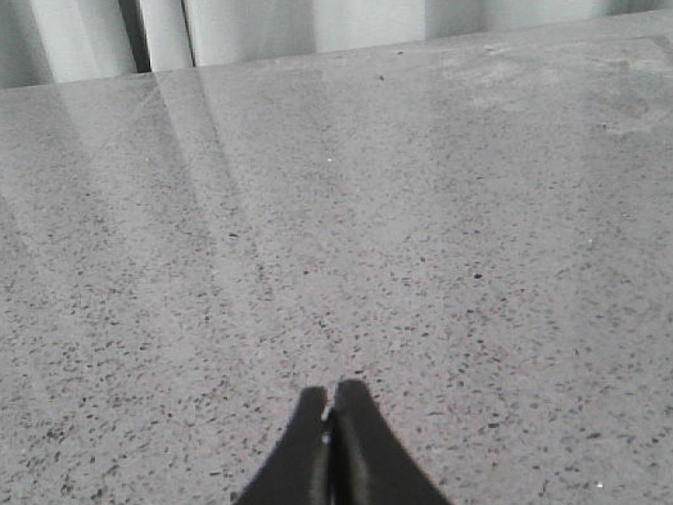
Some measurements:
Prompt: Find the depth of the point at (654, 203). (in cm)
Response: about 29.9 cm

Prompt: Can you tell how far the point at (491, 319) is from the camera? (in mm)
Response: about 240 mm

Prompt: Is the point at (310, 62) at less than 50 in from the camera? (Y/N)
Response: Y

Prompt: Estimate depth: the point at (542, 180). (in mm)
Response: about 334 mm

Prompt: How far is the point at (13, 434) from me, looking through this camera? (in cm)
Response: about 21.7 cm

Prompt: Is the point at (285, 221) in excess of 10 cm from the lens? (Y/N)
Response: Y

